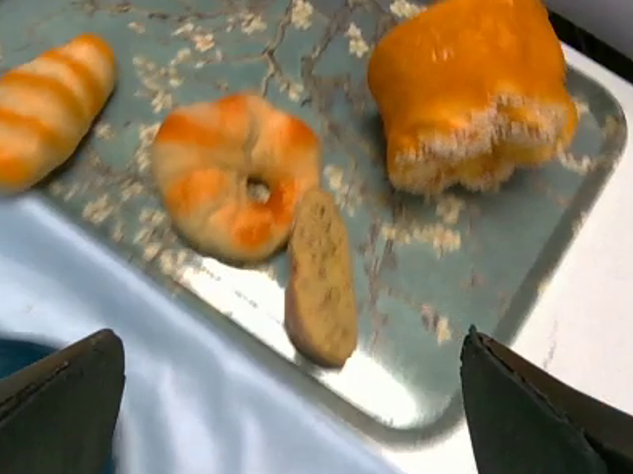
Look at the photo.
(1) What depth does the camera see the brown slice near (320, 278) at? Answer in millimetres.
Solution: It's roughly 372 mm from the lens.
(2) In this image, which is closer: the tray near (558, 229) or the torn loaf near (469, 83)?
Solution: That would be the torn loaf.
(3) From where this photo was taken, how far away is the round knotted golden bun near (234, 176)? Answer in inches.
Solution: It's 15.3 in away.
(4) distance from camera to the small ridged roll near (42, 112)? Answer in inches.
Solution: 15.2 in, roughly.
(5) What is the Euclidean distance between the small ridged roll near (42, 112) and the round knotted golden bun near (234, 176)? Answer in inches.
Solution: Somewhere around 4.9 in.
